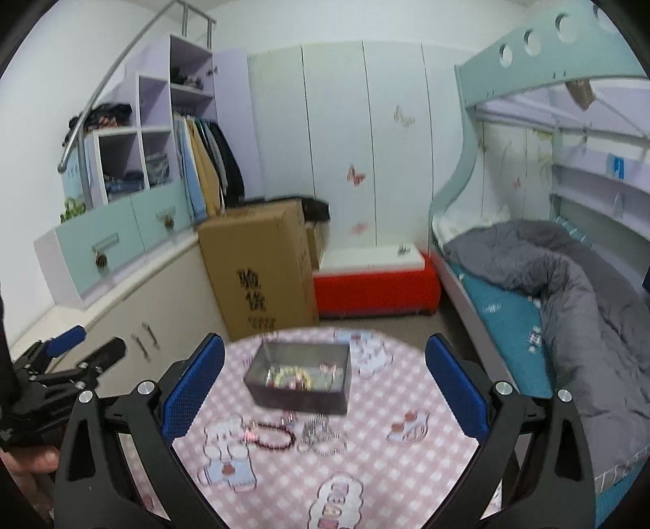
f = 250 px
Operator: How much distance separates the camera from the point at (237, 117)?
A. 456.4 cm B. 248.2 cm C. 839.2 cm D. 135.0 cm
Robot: D.
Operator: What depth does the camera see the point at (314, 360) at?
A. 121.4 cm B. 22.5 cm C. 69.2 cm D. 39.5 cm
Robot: D.
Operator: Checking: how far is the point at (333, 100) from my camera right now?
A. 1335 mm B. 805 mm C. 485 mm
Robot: A.
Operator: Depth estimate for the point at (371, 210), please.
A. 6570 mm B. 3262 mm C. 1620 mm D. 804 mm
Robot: C.
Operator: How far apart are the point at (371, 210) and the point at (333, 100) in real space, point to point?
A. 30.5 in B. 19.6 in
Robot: A.
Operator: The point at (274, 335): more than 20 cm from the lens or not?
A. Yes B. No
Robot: A.
